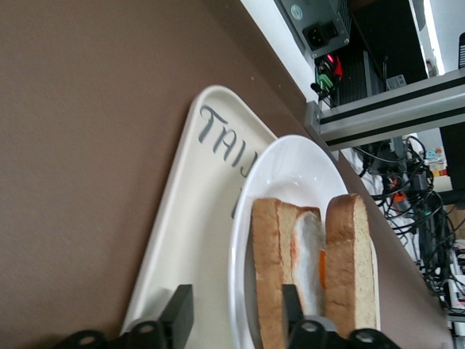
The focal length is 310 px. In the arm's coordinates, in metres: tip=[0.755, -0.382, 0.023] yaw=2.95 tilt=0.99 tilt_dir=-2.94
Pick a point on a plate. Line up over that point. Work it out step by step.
Plate: pixel (293, 172)
Going straight down, the gripper lands at: (237, 300)
Gap right in the image ≈ 0.080 m
Gap up in the image ≈ 0.090 m
Image right, in the arm's axes = (cos(yaw), sin(yaw)) = (cos(2.95), sin(2.95)) = (-0.982, 0.190)
Image up, in the arm's axes = (-sin(yaw), cos(yaw)) = (-0.190, -0.982)
Move = gap right × image right + gap up × image up = 0.080 × (-0.982, 0.190) + 0.090 × (-0.190, -0.982) = (-0.096, -0.073) m
New position = tip + move = (0.755, -0.382) + (-0.096, -0.073) = (0.659, -0.455) m
Length of the move = √((-0.096)² + (-0.073)²) = 0.121 m
Lined up before moving (within 0.02 m)? 0.121 ≥ 0.02, so no
